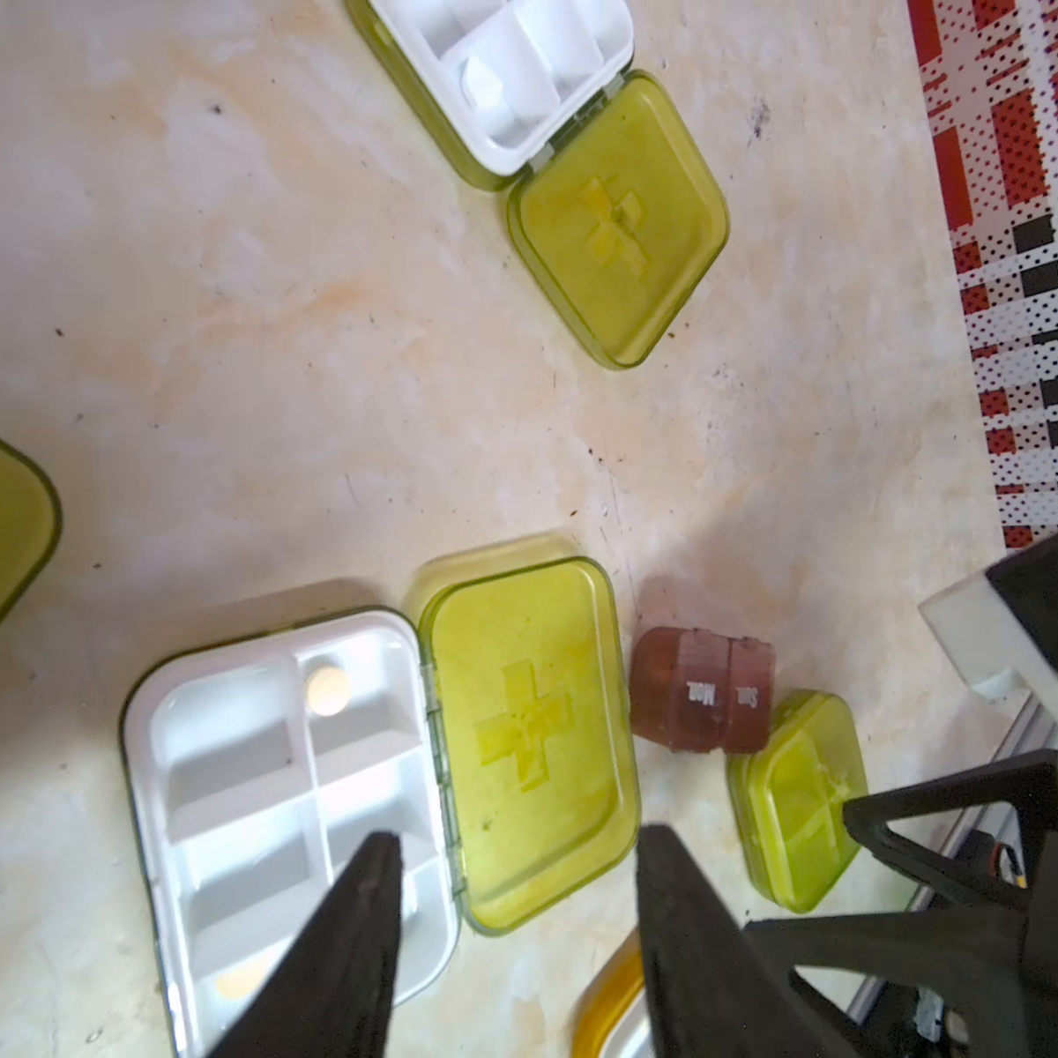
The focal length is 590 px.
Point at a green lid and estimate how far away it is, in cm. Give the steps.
Position in the image: (521, 633)
Edge pixels: (511, 572), (556, 901)
Size in pixels = sqrt((556 - 511)^2 + (901 - 572)^2) = 332 px
Real size ≈ 10.1 cm
Distance = focal length * real size / size in pixels = 590 * 10.1 / 332 = 17.9 cm
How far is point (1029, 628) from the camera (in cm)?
16.3
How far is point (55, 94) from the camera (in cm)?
13.1
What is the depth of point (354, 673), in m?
0.153
